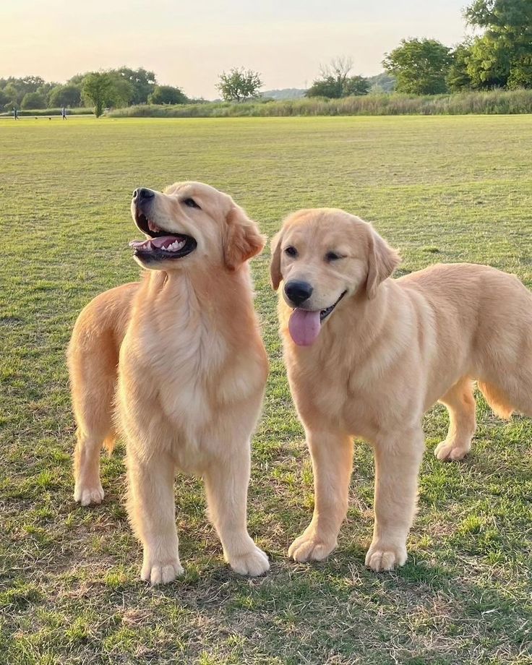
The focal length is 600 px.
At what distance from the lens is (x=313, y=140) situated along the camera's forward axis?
26.3 metres

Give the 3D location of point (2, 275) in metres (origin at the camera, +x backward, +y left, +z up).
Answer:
(-7.29, 3.19, 0.70)

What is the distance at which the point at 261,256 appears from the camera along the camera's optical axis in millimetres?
8352

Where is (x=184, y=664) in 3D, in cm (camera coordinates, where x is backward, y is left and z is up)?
(-228, 31, -126)

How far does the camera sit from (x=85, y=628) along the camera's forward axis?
242 centimetres

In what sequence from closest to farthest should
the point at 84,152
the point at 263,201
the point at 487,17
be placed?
the point at 263,201 < the point at 84,152 < the point at 487,17

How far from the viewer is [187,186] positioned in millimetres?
2775

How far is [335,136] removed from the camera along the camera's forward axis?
92.0 feet

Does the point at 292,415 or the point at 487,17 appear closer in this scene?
the point at 292,415

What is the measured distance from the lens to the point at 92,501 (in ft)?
10.7

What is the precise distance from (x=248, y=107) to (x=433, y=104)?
67.9 feet

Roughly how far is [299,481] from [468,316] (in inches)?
52.3

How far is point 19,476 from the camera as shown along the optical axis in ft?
11.4

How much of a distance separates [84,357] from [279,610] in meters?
1.63

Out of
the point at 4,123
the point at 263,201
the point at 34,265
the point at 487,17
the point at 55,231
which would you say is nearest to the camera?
the point at 34,265

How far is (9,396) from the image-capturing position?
14.3 feet

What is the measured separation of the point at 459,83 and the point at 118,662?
73.1 meters

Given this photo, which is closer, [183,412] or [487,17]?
[183,412]

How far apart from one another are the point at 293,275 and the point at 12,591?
1831 millimetres

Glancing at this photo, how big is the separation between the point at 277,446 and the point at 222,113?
6156 cm

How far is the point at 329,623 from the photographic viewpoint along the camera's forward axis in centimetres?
246

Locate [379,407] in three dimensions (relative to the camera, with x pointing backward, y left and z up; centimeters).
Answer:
(-267, -50, -33)

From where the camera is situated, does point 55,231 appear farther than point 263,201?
No
